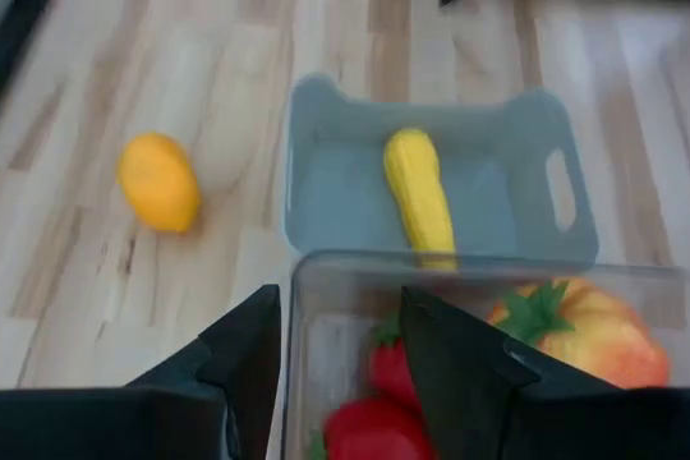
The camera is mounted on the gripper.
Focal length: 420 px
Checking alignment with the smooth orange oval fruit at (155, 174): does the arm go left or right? left
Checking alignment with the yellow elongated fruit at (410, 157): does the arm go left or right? right
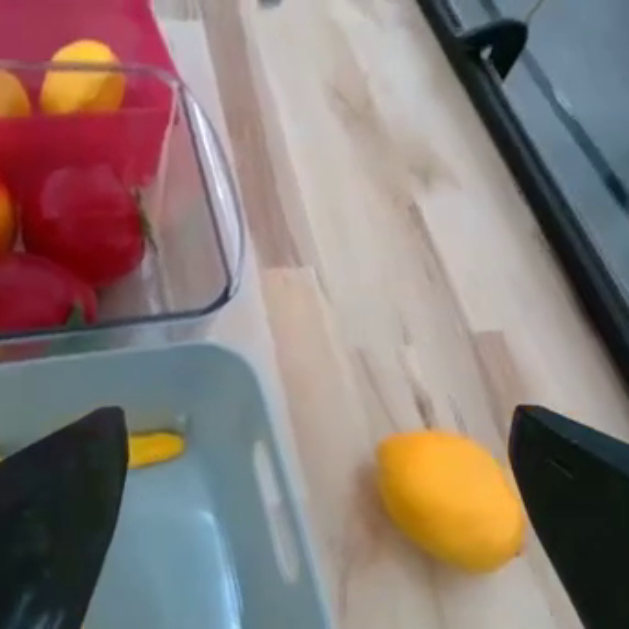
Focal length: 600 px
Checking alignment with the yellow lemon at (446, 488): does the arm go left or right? right
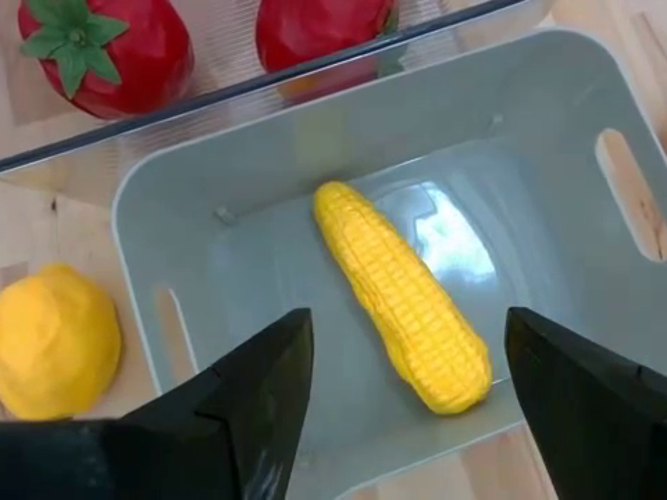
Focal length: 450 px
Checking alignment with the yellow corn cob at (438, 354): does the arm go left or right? right
